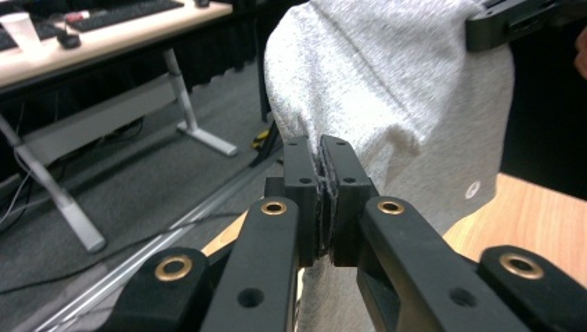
Straight-line distance, the spot at pixel column 244, row 100 to the grey fabric at column 386, row 89: 2.070 m.
The spot at pixel column 104, row 28 has a depth from the camera of 1.078 m.
The camera is separated from the grey fabric at column 386, row 89 by 0.169 m.
Taking depth into account, the spot at pixel column 493, row 114 and the spot at pixel column 432, row 216 are 0.082 m apart.
The spot at pixel column 204, row 93 and the spot at pixel column 13, row 119 sit about 1.184 m from each other.
The picture puts the spot at pixel column 493, row 114 at a depth of 0.206 m.
The distance from the camera to the spot at pixel column 244, row 100 comes out to 2.153 m.
